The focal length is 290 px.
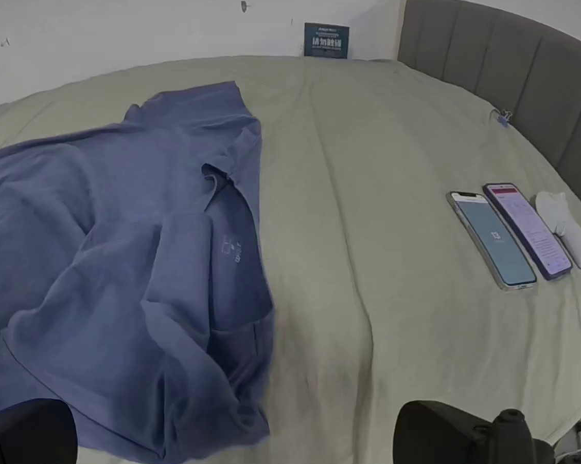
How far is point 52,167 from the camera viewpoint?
12.72 inches

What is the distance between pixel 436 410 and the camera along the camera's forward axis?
68 millimetres

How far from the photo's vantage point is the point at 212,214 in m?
0.27

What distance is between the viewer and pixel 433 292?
0.781ft

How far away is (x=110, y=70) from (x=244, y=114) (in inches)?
34.53

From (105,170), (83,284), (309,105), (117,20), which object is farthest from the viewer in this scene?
(117,20)

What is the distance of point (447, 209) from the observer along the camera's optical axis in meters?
0.33

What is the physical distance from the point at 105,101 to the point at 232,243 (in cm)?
54.2

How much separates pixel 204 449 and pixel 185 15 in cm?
119.7

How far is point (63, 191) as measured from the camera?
282 millimetres

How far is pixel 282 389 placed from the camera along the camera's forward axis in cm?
16.8

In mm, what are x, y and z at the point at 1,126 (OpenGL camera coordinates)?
(-753, 326, -491)

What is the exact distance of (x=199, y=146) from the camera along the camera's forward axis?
364 mm

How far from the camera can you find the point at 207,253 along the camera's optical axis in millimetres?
226

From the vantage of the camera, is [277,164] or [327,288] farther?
[277,164]

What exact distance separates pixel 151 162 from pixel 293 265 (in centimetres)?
23.1

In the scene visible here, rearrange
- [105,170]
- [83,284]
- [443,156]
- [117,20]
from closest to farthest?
[83,284] → [105,170] → [443,156] → [117,20]

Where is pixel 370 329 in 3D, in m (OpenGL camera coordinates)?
(0.062, -0.071, -0.207)

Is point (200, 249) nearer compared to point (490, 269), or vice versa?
point (200, 249)

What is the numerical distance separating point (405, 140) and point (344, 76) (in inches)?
13.16

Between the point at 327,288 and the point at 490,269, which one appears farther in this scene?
the point at 490,269

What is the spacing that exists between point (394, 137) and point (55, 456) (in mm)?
497

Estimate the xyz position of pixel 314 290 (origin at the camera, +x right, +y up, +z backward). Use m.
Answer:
(0.020, -0.045, -0.227)
